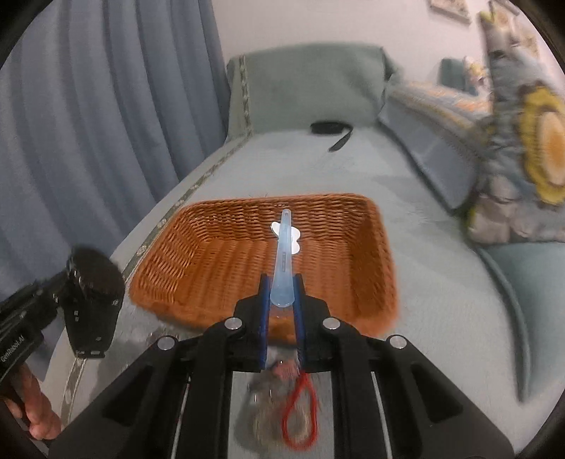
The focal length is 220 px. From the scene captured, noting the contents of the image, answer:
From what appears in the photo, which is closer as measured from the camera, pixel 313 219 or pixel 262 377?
pixel 262 377

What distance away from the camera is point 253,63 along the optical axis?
852 mm

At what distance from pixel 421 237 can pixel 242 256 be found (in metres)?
0.283

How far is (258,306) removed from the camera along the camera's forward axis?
9.3 centimetres

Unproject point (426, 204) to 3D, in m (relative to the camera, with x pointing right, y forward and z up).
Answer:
(0.294, 0.372, 0.052)

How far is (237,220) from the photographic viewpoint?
32.8 cm

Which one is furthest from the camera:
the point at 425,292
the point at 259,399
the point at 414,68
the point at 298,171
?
the point at 414,68

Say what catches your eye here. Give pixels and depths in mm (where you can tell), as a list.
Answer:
- watch [329,127]: 846 mm
- basket [219,254]: 317 mm
- pale blue hair clip [284,254]
- red cord bracelet [300,420]

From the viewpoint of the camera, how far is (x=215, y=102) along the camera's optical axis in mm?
975

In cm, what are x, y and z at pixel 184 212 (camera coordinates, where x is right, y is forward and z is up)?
(-15.6, 32.5, 2.7)

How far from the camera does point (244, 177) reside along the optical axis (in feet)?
1.836

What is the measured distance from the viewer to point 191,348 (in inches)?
2.62

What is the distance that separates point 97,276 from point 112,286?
0.047ft

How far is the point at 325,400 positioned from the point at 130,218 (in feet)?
2.345

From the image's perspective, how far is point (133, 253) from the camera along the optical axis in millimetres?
385

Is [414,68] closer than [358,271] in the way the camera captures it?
No

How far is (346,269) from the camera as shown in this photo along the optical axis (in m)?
0.259

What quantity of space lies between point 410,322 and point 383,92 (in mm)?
1004
